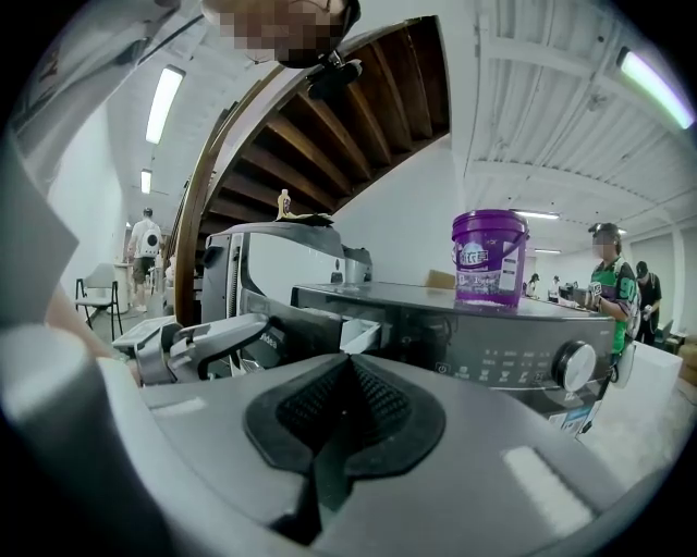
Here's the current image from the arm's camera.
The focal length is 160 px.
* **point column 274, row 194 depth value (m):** 1.365
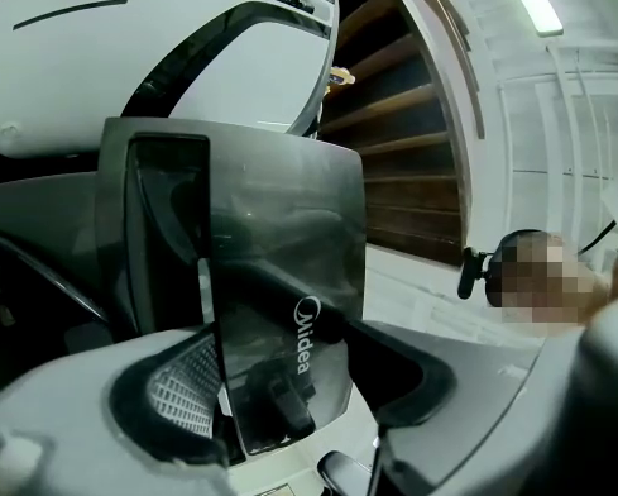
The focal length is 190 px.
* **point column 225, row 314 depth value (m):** 0.078
